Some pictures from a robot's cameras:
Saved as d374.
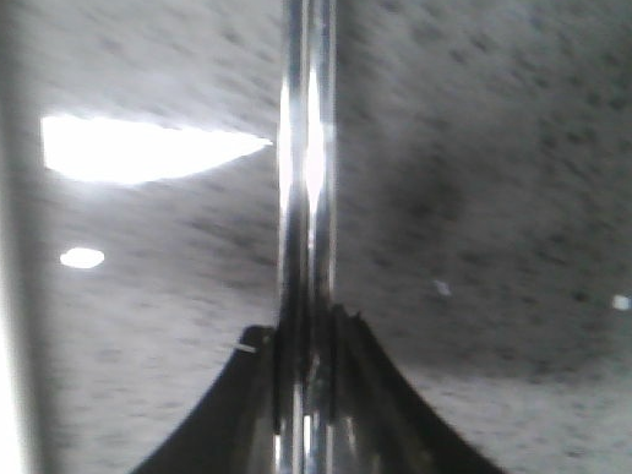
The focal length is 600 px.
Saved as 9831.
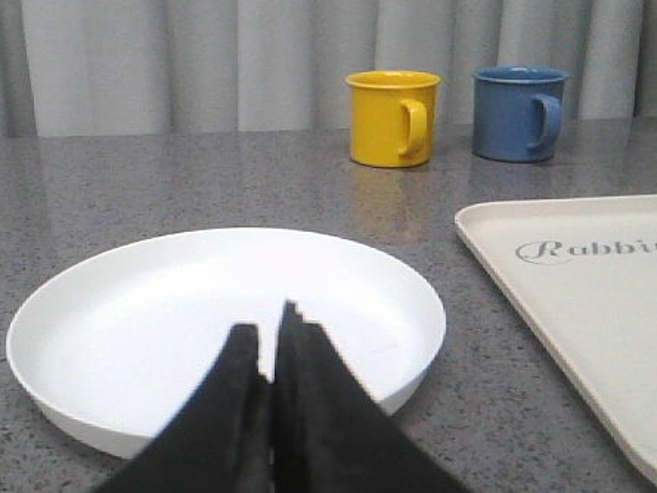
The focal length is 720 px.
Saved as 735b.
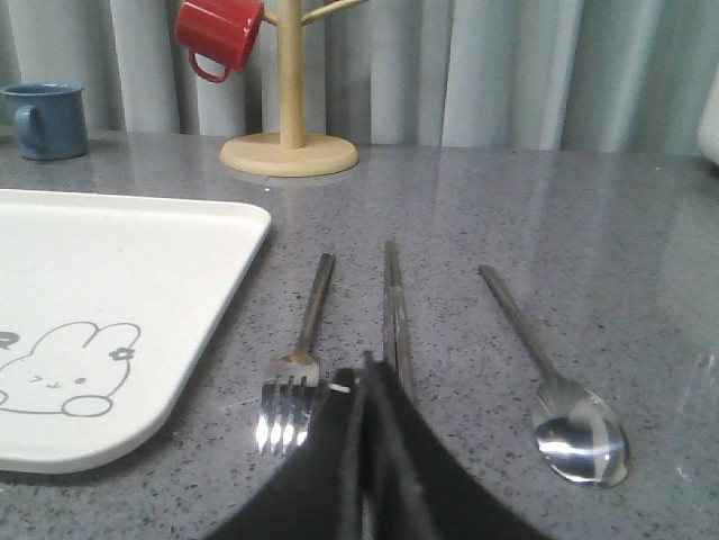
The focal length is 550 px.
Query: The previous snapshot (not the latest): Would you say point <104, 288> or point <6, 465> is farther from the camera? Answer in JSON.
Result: {"answer": "point <104, 288>"}
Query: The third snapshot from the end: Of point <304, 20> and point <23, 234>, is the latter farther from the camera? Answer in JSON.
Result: {"answer": true}
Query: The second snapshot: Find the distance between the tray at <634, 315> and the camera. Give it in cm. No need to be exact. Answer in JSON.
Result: {"answer_cm": 35}
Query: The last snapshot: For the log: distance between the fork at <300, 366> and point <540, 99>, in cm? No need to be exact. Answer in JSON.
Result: {"answer_cm": 53}
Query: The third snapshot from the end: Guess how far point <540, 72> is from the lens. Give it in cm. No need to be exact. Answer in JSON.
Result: {"answer_cm": 12}
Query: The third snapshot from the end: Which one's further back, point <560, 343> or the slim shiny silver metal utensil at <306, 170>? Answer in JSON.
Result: {"answer": "point <560, 343>"}
